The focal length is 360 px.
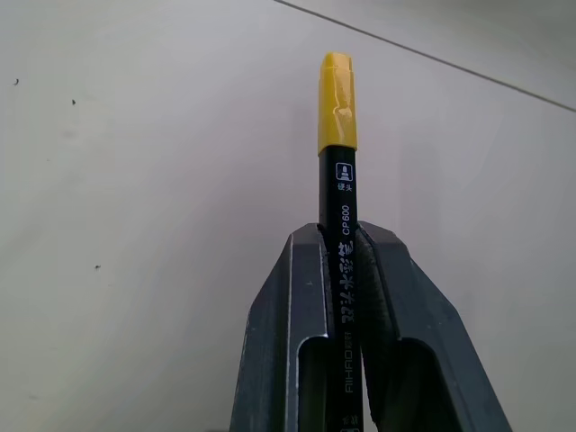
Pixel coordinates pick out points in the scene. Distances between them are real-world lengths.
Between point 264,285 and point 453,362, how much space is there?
0.04 metres

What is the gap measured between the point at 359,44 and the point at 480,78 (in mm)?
63

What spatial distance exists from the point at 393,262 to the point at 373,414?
0.03m

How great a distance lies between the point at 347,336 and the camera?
80 mm

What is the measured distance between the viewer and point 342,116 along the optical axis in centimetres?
10.0

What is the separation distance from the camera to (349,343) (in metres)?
0.08

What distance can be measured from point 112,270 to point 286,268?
3.00 inches

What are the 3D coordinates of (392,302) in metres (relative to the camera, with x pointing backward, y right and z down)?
(-0.064, 0.020, 0.016)

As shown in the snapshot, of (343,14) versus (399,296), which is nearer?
(399,296)

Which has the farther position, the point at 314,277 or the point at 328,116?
the point at 328,116

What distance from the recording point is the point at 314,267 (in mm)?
70

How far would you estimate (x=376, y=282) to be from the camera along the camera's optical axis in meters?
0.07

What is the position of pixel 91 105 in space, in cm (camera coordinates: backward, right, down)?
(-14.6, -8.0, -4.5)

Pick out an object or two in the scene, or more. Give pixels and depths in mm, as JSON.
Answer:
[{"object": "black marker", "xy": [345, 270], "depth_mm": 85}, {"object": "yellow cap", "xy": [337, 99], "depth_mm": 102}]

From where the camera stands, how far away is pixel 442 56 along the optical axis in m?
0.18

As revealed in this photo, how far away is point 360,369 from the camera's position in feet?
0.26

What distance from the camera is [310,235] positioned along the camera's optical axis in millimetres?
85
